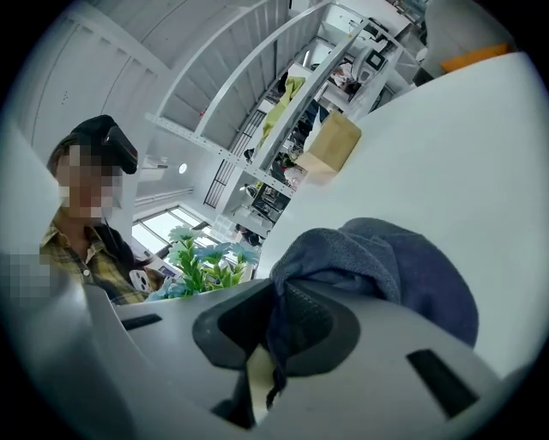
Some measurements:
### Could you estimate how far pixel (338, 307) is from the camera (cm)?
Around 6.0 cm

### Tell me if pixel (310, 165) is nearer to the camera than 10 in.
No

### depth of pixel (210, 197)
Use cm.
Around 699.1 cm

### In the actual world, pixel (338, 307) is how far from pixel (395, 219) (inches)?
Around 4.1 in

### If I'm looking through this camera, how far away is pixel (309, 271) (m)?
Around 0.092 m

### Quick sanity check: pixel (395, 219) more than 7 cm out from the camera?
Yes

